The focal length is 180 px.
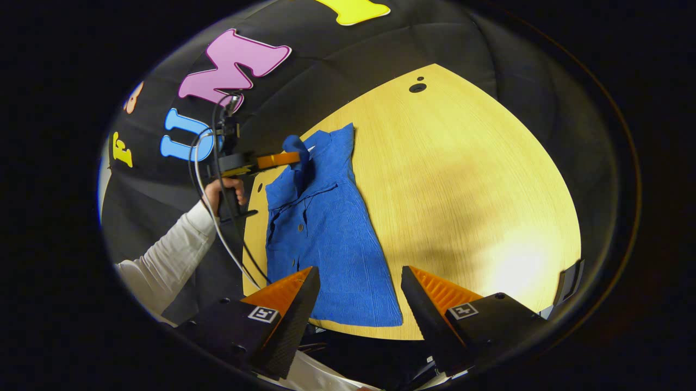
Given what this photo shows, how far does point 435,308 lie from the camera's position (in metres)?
0.071

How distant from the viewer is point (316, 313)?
1.018ft

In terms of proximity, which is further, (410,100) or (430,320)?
(410,100)

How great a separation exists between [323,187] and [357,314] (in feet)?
1.092

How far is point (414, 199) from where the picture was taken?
0.910ft

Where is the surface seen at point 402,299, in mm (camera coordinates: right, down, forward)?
(83, 177, 222)

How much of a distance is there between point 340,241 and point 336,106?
54.2cm

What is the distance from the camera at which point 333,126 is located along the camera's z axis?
1.811ft

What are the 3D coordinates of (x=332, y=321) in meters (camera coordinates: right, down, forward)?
(-0.035, 0.288, 0.279)

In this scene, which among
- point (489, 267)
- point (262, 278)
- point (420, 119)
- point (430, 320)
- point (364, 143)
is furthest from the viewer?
point (262, 278)

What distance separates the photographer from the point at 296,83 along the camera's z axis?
41.5 centimetres

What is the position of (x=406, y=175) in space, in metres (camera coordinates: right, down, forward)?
(0.105, -0.050, 0.302)

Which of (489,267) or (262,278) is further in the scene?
(262,278)

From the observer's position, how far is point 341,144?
1.385ft

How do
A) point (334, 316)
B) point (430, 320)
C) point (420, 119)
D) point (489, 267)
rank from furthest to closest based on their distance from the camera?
point (420, 119)
point (334, 316)
point (489, 267)
point (430, 320)

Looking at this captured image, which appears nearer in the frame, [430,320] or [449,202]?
[430,320]

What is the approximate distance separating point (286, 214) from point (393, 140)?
0.390 metres

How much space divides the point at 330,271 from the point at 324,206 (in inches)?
6.87

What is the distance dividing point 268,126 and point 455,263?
29.49 inches

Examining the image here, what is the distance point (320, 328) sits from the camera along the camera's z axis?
1.013 ft

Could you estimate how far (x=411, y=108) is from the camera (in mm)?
352

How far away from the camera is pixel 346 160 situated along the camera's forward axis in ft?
1.311

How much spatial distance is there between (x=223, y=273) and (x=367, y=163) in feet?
4.372
